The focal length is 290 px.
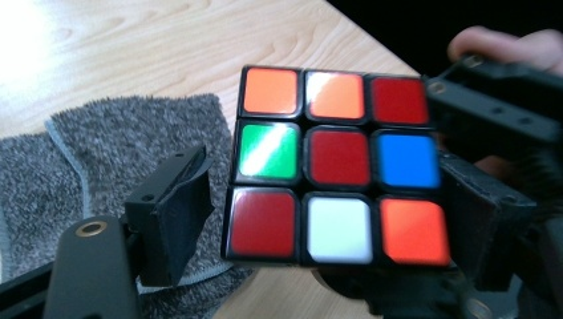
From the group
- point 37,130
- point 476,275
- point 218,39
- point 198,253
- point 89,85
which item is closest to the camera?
point 476,275

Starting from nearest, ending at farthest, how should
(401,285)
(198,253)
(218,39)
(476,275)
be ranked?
(476,275), (401,285), (198,253), (218,39)

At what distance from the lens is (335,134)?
0.084 metres

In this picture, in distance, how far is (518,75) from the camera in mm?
111

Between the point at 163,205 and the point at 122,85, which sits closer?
the point at 163,205

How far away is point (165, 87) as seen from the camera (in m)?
0.253

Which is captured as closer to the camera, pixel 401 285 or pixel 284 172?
pixel 284 172

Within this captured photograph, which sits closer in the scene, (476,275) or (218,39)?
(476,275)

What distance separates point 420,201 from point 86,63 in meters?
0.271

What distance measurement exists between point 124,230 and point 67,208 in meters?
0.124

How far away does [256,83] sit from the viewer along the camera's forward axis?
89mm

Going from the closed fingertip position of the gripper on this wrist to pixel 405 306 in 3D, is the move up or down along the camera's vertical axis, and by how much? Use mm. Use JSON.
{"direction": "down", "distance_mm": 45}

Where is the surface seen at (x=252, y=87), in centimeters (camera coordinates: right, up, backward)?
(-0.8, 2.2, -8.8)

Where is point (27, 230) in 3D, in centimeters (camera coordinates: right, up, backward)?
(-13.2, -3.7, -14.9)

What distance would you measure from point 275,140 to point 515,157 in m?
0.099

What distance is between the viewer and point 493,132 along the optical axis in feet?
0.360

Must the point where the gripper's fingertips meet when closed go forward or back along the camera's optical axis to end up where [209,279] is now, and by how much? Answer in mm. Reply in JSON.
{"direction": "forward", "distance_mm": 56}

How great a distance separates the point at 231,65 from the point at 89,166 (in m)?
0.180

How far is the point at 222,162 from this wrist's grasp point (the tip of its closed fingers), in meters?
0.103

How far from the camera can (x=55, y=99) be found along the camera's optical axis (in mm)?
209

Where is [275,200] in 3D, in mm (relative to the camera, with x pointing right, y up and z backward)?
(-1, -11, -76)

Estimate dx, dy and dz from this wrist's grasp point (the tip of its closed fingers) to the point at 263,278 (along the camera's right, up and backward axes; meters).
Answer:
(-0.022, -0.073, -0.080)

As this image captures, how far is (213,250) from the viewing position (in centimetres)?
17.6

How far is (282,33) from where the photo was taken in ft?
1.231

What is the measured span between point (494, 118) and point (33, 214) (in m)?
0.221

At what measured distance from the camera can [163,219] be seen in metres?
0.070

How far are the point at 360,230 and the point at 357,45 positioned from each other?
16.62 inches
